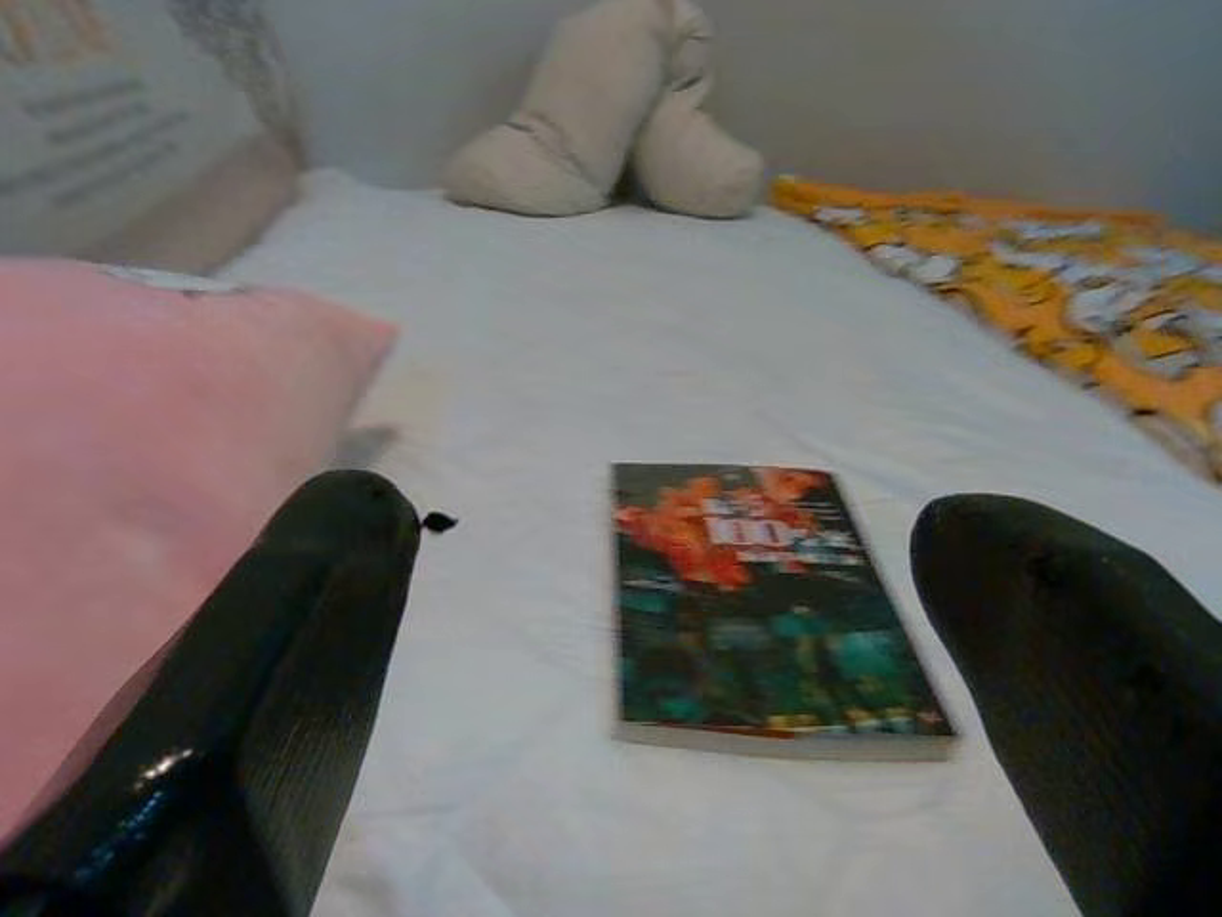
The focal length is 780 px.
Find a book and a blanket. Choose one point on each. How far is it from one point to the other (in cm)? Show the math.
Book: at (766, 644), depth ≈ 36.1 cm
Blanket: at (1110, 297), depth ≈ 94.8 cm
Gap across the image ≈ 61.2 cm
Depth gap = 94.8 − 36.1 = 58.7 cm
Straight-line distance = √(gap across the image² + depth gap²) = √(61.2² + 58.7²) = 84.8 cm
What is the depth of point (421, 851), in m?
0.268
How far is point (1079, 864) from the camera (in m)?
0.074
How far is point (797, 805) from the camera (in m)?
0.298
